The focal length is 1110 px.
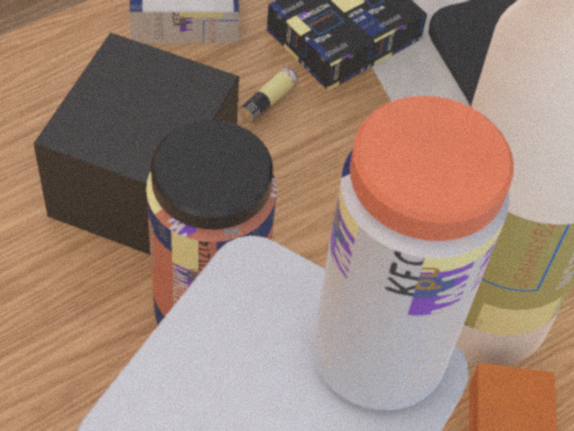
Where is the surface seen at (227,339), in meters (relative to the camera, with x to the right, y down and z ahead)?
(-0.028, 0.058, 0.515)

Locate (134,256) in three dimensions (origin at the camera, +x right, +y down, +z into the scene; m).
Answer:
(-0.098, 0.026, 0.716)

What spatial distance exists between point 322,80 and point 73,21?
0.195 metres

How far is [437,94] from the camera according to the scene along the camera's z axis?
0.814 m

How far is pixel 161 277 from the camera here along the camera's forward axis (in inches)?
24.47

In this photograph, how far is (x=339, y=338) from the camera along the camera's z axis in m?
0.462

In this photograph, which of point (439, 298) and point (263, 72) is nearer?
point (439, 298)

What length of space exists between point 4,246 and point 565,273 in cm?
35.2

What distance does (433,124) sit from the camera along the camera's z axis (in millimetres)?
401

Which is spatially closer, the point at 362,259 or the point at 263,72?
the point at 362,259

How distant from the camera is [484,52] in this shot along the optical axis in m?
0.828

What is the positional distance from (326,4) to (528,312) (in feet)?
0.991

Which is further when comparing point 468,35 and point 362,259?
point 468,35

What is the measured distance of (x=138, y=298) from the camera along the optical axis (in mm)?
698

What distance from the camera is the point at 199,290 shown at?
52.9 centimetres

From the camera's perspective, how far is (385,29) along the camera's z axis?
809 mm

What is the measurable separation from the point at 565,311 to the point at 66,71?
15.28 inches

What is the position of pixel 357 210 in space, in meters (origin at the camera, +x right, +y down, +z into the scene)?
(0.025, -0.002, 0.398)

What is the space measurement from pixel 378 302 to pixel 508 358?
0.283m

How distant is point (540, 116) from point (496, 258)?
0.114m

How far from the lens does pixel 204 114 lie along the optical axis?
687 millimetres
